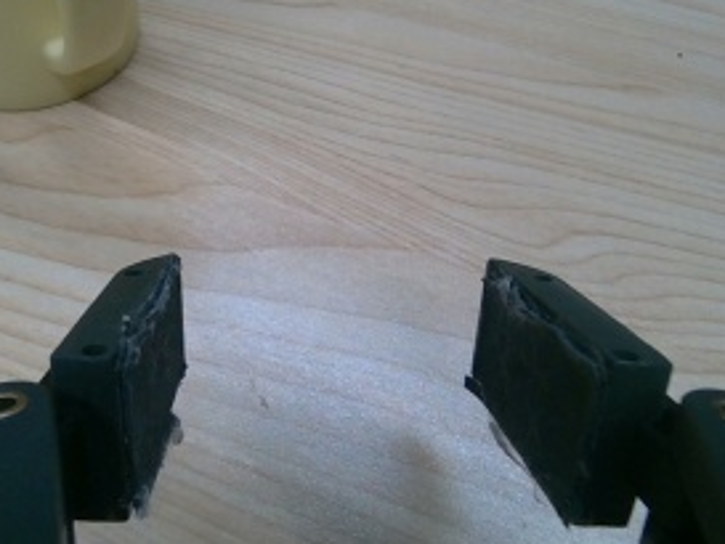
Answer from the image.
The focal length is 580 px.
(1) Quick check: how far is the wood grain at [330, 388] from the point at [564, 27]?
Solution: 16.3 centimetres
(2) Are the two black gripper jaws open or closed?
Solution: The jaws are open, with a gap between them.
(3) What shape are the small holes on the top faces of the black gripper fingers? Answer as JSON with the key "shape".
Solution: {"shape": "round"}
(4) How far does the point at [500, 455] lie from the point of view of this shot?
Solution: 12.7 centimetres
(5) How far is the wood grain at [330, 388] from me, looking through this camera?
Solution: 13.1 centimetres
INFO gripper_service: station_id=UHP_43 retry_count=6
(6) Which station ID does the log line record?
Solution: The log line records the station ID UHP_43.
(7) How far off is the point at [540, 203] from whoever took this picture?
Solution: 16.9 centimetres
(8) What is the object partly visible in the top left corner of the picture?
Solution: A pale yellow cup or mug
